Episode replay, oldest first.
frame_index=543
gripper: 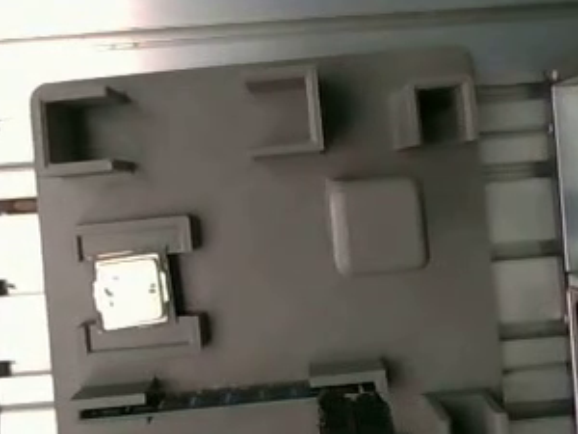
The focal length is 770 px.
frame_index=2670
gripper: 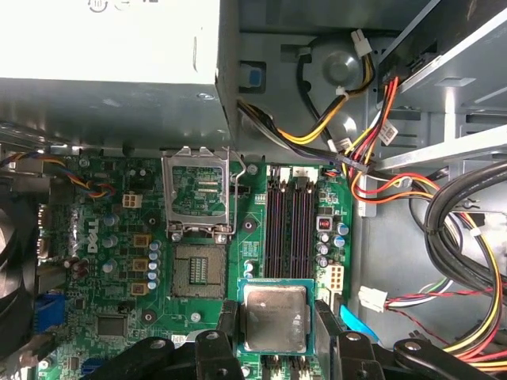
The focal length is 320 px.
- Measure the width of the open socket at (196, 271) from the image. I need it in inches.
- It measures about 1.6 inches.
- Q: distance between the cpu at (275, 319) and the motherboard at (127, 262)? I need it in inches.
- roughly 5.5 inches
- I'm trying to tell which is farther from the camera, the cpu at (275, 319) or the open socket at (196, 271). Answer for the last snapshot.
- That's the open socket.
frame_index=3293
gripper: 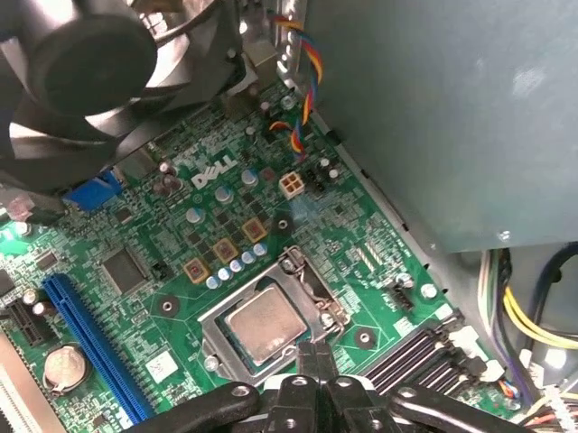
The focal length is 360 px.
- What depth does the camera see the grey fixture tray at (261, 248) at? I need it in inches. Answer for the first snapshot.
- Around 14.7 inches.
